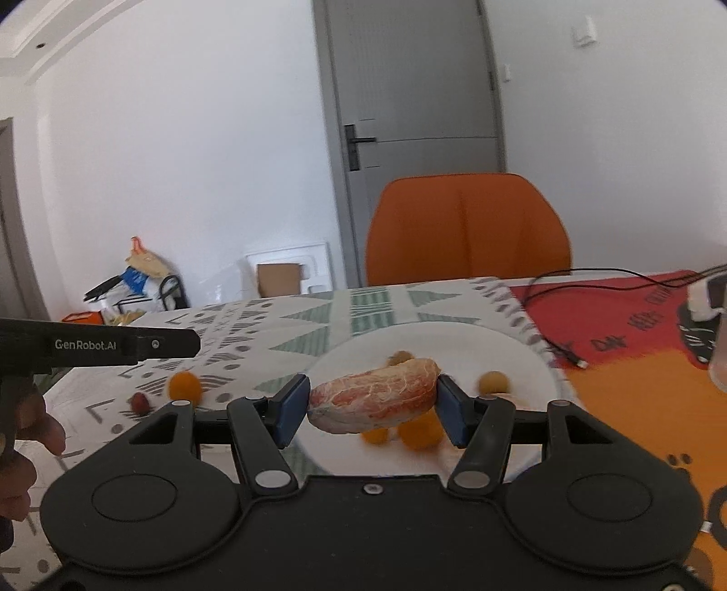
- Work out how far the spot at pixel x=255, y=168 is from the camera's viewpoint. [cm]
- 159 cm
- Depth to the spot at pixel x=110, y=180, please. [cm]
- 156 cm
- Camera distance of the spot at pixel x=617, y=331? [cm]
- 34 cm
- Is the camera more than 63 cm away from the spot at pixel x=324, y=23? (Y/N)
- Y
